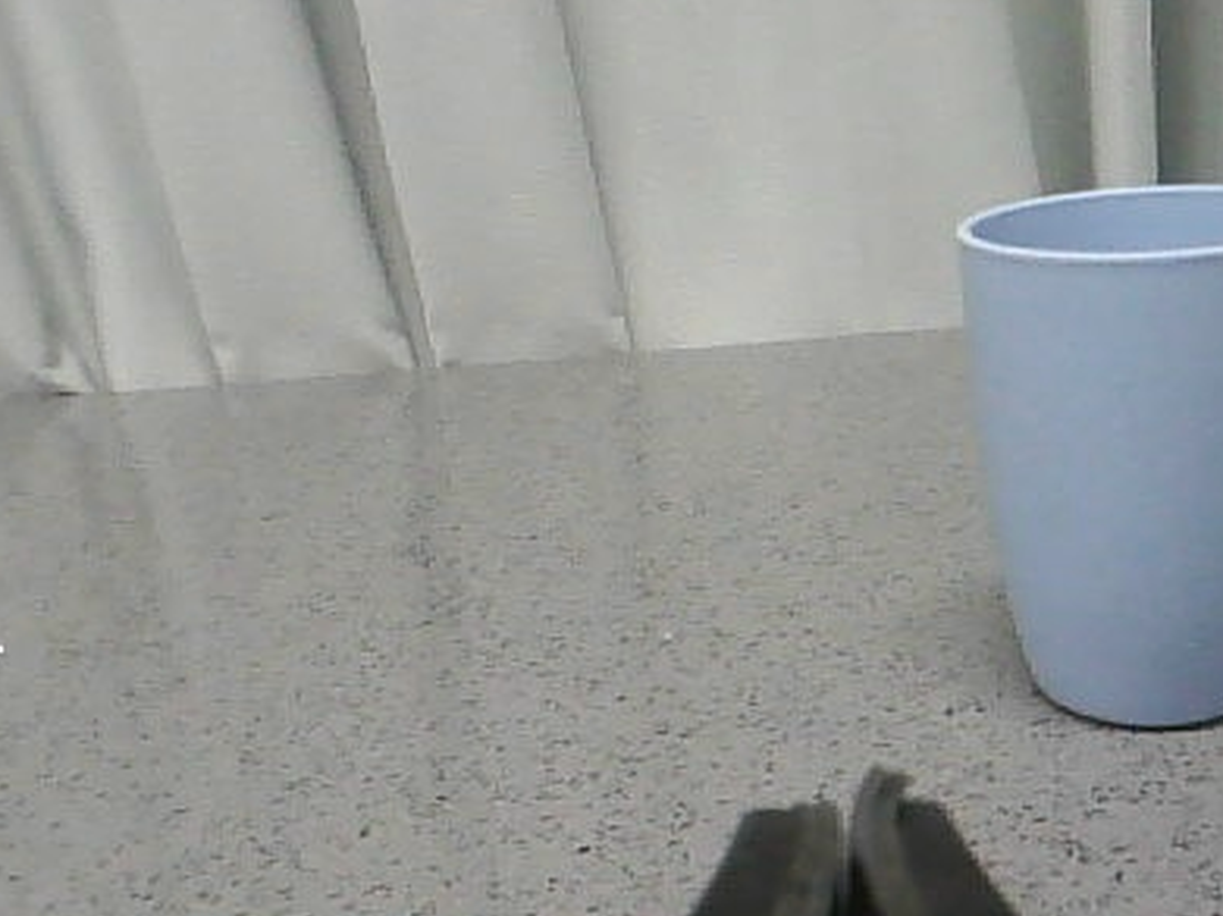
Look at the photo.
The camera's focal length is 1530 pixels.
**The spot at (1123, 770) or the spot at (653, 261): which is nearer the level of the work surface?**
the spot at (1123, 770)

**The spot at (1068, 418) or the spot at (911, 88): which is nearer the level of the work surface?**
the spot at (1068, 418)

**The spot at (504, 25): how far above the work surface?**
13.9 centimeters

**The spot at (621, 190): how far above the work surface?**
6.9 centimeters

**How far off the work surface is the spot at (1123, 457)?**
6.6 centimeters

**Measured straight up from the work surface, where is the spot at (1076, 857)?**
0.0 centimeters

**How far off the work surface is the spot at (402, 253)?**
5.2 centimeters

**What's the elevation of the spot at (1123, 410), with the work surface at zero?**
7.5 centimeters

